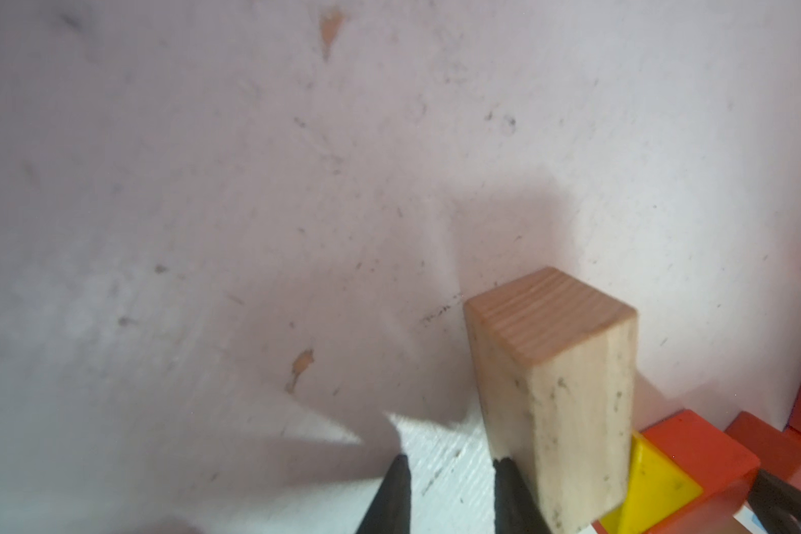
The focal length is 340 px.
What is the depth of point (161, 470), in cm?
7.3
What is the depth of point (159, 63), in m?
0.05
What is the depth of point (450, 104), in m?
0.07
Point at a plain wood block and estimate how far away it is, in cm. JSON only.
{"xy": [556, 405], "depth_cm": 7.1}
